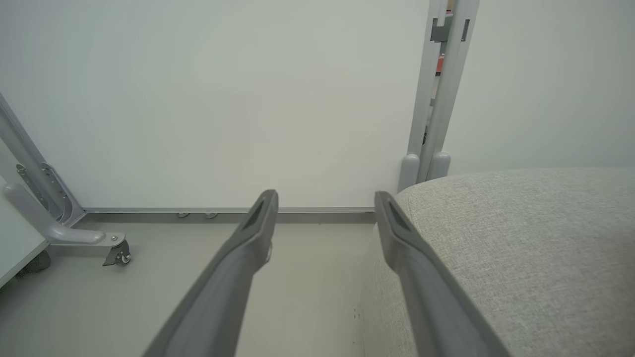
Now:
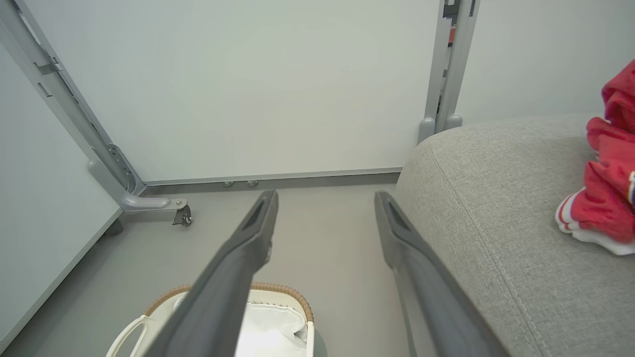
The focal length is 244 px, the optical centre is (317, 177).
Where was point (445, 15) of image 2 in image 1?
[433, 39]
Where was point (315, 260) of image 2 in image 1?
[268, 324]
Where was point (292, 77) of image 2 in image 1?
[254, 99]
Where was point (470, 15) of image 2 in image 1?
[462, 39]
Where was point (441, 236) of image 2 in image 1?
out of view
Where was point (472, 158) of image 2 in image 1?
[466, 234]
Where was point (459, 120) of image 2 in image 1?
[447, 159]
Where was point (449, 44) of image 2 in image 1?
[437, 73]
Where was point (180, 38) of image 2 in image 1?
[119, 46]
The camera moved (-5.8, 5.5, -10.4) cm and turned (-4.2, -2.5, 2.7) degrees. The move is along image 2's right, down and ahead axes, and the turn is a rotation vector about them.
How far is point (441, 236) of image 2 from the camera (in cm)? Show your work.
Match in image 1: out of view, so can't triangulate
Depth ≈ 28.5 cm
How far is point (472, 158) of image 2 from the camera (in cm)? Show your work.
Match in image 1: (466, 234)
Lens distortion: small
With the camera's turn undone = (466, 234) rotated by (4.2, 2.5, -2.7) degrees = (481, 209)
Disparity in y = 209 - 158 = 51 px
Pixels from centre = 209 - 177 = 32 px
Depth = (focal length × move down - pixels from centre × move ahead) / disparity = (244 × 5.5 - 32 × (-10.4)) / 51 = (1342 - (-332.8)) / 51 = 1674.8 / 51 = 32.8 cm
